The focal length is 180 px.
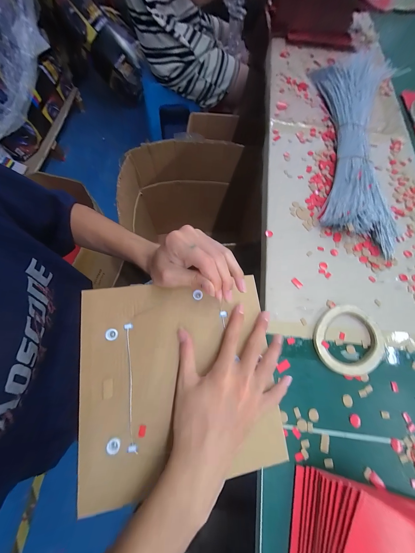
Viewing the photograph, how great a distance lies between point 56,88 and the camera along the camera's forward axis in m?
1.355

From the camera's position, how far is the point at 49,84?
1.306 m

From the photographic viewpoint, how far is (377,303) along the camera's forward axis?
12.25 inches

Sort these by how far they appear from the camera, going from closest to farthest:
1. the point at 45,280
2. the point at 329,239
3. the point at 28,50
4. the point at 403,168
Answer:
1. the point at 45,280
2. the point at 329,239
3. the point at 403,168
4. the point at 28,50

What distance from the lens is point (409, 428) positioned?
0.835 ft

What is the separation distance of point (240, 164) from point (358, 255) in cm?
60.5

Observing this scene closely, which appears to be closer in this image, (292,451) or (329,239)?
(292,451)

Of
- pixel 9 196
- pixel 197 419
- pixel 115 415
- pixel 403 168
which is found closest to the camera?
pixel 197 419

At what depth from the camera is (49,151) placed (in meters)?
1.345

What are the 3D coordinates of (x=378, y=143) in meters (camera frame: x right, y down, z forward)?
(0.408, -0.317, 0.439)

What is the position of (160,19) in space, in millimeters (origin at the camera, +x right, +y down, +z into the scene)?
(-185, -1017, 730)

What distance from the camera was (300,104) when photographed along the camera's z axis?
473 millimetres

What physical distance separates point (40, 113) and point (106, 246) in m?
1.755

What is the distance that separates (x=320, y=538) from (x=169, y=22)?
140.3 cm

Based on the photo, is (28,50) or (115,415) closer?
(115,415)

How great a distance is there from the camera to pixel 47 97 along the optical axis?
126.4cm

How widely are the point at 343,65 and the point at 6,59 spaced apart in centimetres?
177.9

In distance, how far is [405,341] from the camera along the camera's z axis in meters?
0.292

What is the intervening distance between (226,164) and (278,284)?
0.656 meters

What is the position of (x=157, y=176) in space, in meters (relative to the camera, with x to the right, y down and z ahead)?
(-0.223, -0.442, 0.815)

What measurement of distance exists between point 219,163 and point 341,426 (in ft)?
2.806

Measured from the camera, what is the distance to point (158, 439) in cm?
19.6

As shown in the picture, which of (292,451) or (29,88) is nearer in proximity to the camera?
(292,451)
